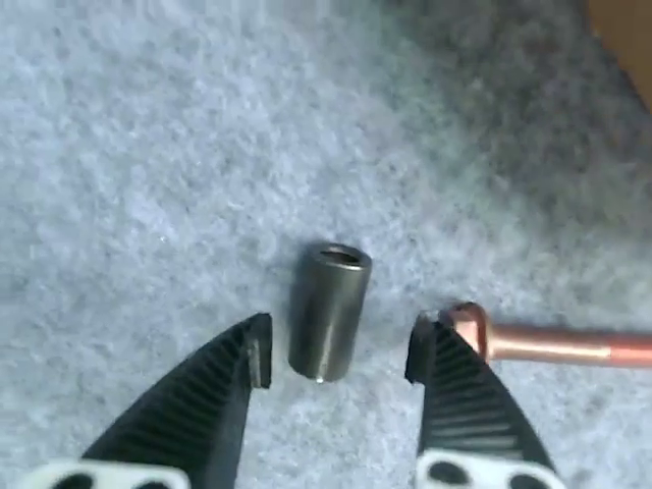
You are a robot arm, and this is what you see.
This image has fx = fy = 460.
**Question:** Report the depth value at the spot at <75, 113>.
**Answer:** 12.0 centimetres

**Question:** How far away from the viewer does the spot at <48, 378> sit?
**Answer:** 13.9 centimetres

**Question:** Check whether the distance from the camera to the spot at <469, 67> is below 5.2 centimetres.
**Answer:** nope

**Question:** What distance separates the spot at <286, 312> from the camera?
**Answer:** 13.6 centimetres

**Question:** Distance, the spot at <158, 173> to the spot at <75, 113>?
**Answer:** 2.5 centimetres

